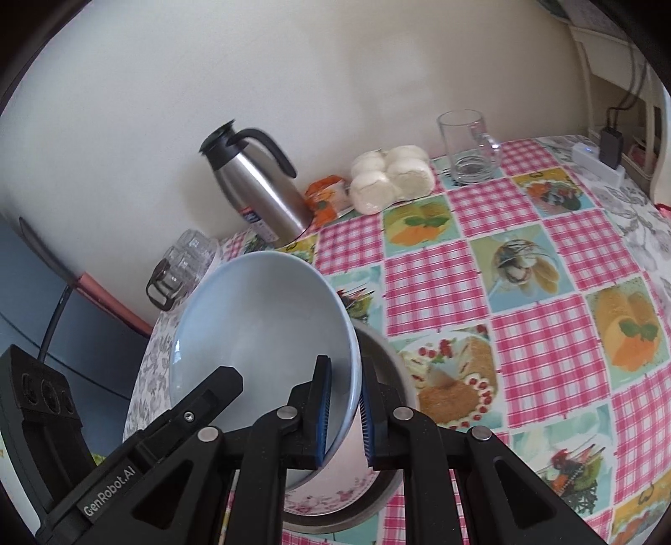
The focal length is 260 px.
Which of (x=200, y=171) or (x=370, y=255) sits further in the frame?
(x=200, y=171)

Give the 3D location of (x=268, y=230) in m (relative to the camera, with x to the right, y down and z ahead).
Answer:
(-0.145, -0.132, 0.495)

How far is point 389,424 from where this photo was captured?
0.239 feet

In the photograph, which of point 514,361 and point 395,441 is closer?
point 395,441

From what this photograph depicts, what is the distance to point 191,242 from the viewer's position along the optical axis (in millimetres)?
622

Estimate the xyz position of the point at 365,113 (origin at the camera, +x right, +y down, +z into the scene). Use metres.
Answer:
(0.052, -0.375, 0.434)

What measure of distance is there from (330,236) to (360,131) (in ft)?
0.818

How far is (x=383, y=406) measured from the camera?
0.261 feet

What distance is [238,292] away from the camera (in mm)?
144

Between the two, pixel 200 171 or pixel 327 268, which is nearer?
pixel 327 268

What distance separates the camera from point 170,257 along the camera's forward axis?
2.131 ft

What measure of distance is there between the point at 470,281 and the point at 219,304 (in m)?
0.271

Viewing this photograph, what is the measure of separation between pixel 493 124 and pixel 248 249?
25.57 inches

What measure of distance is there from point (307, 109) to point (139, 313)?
156.4cm

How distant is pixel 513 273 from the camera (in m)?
0.259

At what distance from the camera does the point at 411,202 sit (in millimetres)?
417

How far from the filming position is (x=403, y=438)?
0.068m

